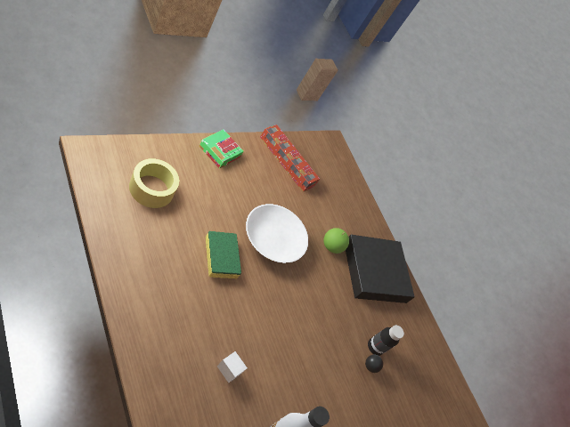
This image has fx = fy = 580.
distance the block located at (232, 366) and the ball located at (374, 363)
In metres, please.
~0.3 metres.

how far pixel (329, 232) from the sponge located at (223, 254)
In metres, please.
~0.3 metres.

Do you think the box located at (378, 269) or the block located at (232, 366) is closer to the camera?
The block.

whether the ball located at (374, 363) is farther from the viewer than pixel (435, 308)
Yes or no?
No.

